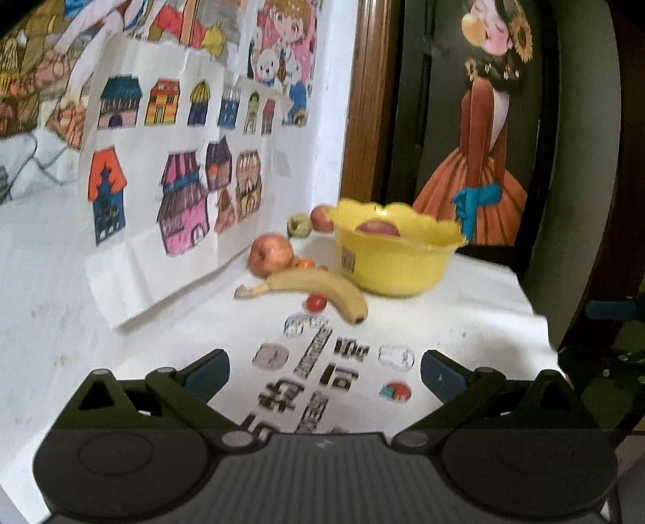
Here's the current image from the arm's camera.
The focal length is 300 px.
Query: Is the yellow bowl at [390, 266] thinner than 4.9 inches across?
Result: no
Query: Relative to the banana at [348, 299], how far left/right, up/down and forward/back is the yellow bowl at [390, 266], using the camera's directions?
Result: 2.2 inches right, then 1.6 inches up, then 0.2 inches forward
